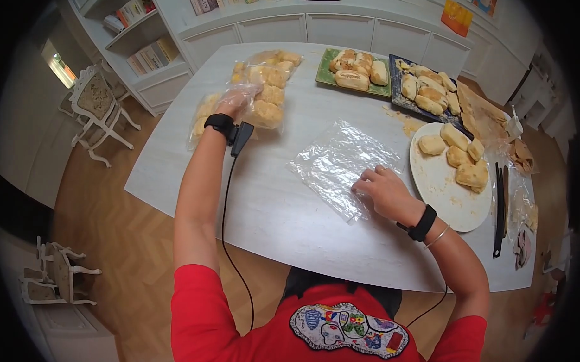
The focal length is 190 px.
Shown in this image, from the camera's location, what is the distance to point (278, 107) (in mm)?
411

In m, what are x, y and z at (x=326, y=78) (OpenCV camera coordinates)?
(0.113, -0.321, 0.535)

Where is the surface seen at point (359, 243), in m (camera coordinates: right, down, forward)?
(0.142, 0.126, 0.362)

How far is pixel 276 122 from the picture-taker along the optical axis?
1.346 feet

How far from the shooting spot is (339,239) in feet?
1.211

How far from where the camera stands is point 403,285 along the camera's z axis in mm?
310

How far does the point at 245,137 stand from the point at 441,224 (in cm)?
39.3

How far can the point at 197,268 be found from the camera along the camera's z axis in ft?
0.654

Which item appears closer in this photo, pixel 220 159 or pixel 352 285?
pixel 220 159

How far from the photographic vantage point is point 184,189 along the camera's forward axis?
267 millimetres

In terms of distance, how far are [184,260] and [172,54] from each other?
6.057ft

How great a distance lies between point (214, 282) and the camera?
20.2cm

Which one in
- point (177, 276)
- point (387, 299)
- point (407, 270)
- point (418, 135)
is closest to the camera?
point (177, 276)

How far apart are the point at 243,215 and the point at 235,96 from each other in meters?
0.253

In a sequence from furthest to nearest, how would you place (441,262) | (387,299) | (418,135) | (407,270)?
(387,299)
(418,135)
(407,270)
(441,262)

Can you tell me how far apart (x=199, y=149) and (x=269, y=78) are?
24.1 cm

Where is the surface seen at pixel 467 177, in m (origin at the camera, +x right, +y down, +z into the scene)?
(0.455, -0.011, 0.337)

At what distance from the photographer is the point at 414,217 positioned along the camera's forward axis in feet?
0.852

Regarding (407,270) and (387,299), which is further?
(387,299)

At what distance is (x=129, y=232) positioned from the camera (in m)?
1.327

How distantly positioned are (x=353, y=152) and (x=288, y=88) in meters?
0.291

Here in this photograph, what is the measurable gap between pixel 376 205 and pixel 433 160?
0.247 meters
